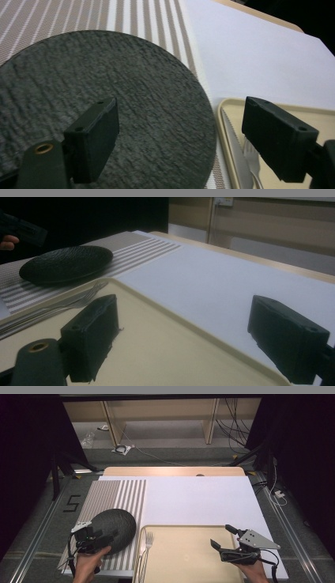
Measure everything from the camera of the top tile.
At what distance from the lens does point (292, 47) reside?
0.473 meters

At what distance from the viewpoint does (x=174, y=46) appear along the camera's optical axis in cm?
28.1

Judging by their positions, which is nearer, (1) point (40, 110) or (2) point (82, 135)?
(2) point (82, 135)

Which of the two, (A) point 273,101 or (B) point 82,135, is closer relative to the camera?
(B) point 82,135

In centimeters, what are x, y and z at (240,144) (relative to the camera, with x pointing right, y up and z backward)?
(9.6, -6.5, -22.3)

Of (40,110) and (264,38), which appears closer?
(40,110)

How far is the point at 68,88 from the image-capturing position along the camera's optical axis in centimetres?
16.8

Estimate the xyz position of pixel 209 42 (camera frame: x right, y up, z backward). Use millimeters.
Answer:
(81, 101, -328)

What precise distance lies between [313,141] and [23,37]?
0.875 feet

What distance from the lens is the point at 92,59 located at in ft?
0.634

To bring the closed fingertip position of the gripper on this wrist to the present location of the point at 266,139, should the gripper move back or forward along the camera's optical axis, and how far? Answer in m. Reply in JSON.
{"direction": "back", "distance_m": 0.032}

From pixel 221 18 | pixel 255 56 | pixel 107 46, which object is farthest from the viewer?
pixel 221 18

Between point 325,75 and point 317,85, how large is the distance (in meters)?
0.081

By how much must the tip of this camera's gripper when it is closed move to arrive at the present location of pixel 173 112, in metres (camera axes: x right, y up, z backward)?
(-0.002, -0.012, -0.081)

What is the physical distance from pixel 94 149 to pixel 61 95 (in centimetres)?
12.0

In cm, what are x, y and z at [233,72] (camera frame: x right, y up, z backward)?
(11.7, 3.9, -30.3)

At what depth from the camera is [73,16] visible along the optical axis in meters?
0.236

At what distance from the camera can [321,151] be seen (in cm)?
6.3

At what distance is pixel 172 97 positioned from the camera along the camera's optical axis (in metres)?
0.205

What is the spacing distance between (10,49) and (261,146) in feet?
0.803

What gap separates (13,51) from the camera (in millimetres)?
180

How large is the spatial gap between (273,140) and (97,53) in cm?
18.9

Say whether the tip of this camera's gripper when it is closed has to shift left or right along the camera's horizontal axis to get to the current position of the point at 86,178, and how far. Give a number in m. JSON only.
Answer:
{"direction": "left", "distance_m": 0.041}

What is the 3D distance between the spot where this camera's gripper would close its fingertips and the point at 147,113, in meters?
0.078

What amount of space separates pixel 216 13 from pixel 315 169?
16.49 inches

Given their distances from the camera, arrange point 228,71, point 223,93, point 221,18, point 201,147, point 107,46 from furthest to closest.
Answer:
point 221,18 > point 228,71 > point 223,93 > point 107,46 > point 201,147

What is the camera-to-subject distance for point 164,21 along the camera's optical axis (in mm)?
310
